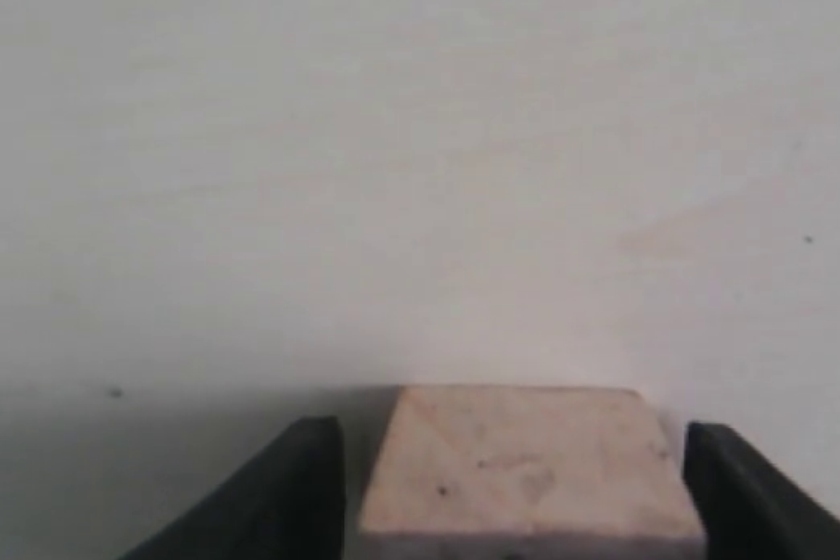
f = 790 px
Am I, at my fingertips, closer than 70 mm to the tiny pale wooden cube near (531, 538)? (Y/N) Y
